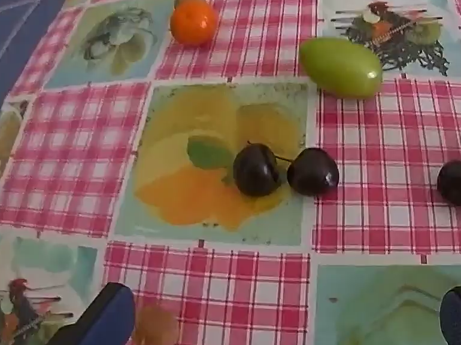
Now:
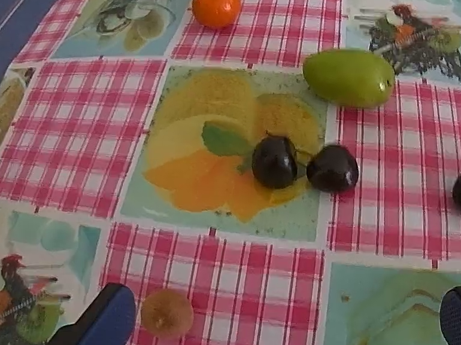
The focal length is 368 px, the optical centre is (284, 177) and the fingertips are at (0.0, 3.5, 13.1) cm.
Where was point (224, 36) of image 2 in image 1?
[204, 53]
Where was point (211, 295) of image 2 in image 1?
[202, 304]
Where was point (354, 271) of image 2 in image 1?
[341, 272]
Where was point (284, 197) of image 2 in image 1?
[268, 204]
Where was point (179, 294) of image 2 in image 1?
[173, 305]
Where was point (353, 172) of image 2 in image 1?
[333, 174]
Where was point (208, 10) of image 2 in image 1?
[185, 29]
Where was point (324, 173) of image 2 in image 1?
[304, 177]
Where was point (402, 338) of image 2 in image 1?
[394, 336]
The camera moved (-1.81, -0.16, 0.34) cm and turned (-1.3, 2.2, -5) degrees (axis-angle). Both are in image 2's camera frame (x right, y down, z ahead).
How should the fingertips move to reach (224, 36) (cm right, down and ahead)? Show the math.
Match in image 1: (204, 53)
Lens distortion: large, but it mostly cancels out here
Corrected for the turn = (204, 53) rotated by (1.3, -2.2, 5) degrees = (200, 35)
Disparity in x = 200 - 224 = -24 px
Pixels from centre = 200 - 284 = -84 px
Depth = (focal length * move right - pixels from centre * move ahead) / disparity = (368 * (-1.81) - (-84) * 0.34) / (-24) = (-666.08 - (-28.56)) / (-24) = -637.52 / (-24) = 26.6 cm
Right of the camera ~ -4.6 cm
Down from the camera ~ -10.8 cm
Offset = (right, down, depth) - fingertips = (-4.6, -10.8, 26.6) - (0.0, 3.5, 13.1) = (-4.6, -14.3, 13.5) cm
If I closed now, would that point be between the fingertips? no
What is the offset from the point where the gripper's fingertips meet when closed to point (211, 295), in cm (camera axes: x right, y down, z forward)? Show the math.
Match in image 1: (202, 304)
Lens distortion: small
Corrected for the turn = (202, 304) rotated by (1.3, -2.2, 5) degrees = (177, 288)
Disparity in x = 177 - 211 = -34 px
Pixels from centre = 177 - 284 = -107 px
Depth = (focal length * move right - pixels from centre * move ahead) / disparity = (368 * (-1.81) - (-107) * 0.34) / (-34) = (-666.08 - (-36.38)) / (-34) = -629.7 / (-34) = 18.5 cm
Right of the camera ~ -3.9 cm
Down from the camera ~ 6.3 cm
Offset = (right, down, depth) - fingertips = (-3.9, 6.3, 18.5) - (0.0, 3.5, 13.1) = (-3.9, 2.8, 5.4) cm
If I closed now, would that point be between the fingertips? no
